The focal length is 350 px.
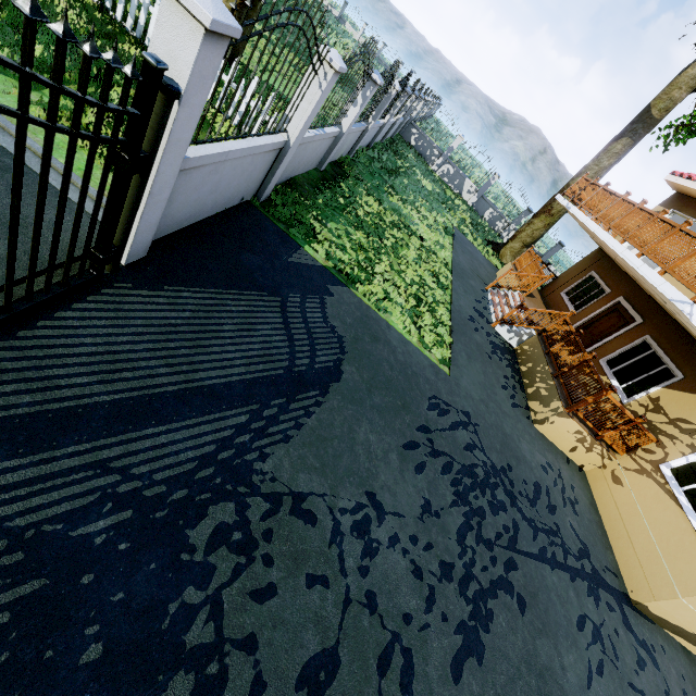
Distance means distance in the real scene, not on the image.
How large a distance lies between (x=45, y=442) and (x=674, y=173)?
19.4m

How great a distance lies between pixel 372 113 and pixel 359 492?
11.1 m

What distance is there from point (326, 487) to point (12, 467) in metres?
2.61

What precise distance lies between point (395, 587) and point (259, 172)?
20.2 feet

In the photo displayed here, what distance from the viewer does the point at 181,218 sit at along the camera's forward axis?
4.51 m

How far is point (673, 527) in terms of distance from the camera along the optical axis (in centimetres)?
677

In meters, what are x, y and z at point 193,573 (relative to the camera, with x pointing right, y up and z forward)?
(-1.18, -1.71, 2.64)

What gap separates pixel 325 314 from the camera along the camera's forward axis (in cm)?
571

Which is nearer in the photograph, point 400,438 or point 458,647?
point 458,647

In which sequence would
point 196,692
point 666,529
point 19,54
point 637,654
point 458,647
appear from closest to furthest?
1. point 196,692
2. point 458,647
3. point 19,54
4. point 637,654
5. point 666,529

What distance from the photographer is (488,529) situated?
516 centimetres

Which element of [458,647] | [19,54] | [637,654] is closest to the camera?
[458,647]

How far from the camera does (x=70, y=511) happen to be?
7.91ft

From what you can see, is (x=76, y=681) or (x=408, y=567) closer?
(x=76, y=681)

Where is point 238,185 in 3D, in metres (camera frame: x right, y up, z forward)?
(-1.70, 2.53, 5.41)

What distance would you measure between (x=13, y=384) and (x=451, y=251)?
1343cm

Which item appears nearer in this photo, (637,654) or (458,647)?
(458,647)

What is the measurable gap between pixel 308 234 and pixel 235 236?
6.18ft

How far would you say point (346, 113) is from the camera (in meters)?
8.07

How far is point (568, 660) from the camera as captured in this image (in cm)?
461

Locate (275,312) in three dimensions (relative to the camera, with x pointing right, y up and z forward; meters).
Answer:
(-1.03, 0.50, 4.96)

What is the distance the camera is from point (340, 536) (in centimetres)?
359

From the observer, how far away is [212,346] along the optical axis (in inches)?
156
